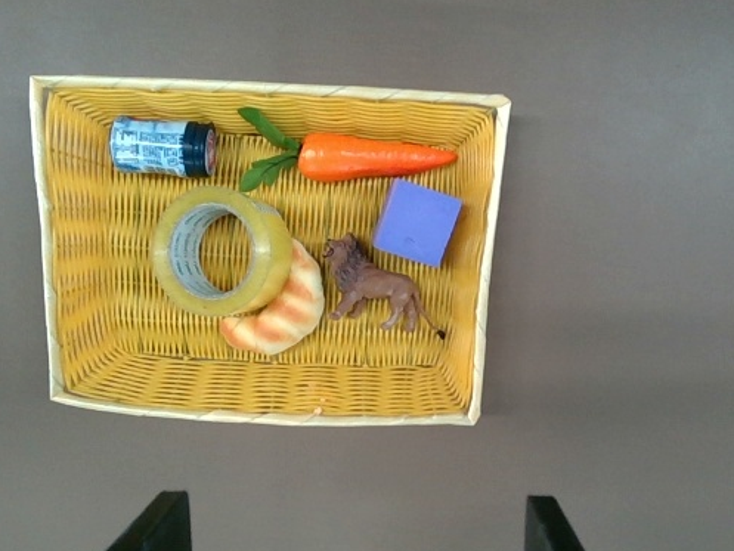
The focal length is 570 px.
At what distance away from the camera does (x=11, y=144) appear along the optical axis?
55.0cm

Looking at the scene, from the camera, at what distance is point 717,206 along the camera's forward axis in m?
0.545

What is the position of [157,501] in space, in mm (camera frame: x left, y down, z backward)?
(52, 56, -142)

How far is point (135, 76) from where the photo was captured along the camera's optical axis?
1.769ft

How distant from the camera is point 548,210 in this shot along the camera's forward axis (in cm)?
54.9

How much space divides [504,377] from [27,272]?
1.570ft

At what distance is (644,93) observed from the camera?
0.532 m

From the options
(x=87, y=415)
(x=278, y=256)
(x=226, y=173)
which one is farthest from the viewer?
(x=87, y=415)

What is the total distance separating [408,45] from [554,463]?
1.453 feet

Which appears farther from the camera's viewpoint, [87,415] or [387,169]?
[87,415]

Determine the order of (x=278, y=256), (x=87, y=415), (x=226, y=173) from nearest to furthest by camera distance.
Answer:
(x=278, y=256) → (x=226, y=173) → (x=87, y=415)

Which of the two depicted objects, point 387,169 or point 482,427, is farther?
point 482,427

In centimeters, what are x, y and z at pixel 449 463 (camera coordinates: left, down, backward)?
(-8.7, 19.7, -58.7)

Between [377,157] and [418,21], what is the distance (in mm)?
132

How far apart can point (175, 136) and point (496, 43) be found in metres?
0.299

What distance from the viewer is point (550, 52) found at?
52.9 cm

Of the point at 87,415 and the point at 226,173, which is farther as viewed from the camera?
the point at 87,415

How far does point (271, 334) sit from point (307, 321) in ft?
0.118

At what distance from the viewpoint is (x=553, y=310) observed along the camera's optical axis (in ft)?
1.843

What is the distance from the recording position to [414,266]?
54.9 cm

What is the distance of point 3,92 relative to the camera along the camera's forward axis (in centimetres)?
54.4

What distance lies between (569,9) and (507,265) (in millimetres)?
242

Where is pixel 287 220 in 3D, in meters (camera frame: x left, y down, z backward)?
(0.075, -0.052, -0.554)
